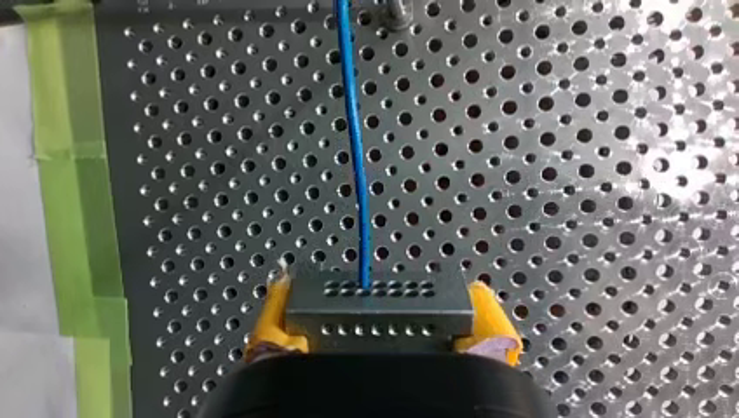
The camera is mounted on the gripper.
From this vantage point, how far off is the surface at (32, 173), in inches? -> 13.9 inches
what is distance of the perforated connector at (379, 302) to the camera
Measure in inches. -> 4.5 inches
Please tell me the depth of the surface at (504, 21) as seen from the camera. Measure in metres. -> 0.301 metres
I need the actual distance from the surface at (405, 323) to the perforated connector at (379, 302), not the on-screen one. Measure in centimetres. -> 0.7 centimetres
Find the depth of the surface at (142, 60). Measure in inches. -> 13.1 inches
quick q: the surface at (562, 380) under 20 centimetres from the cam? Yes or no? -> no
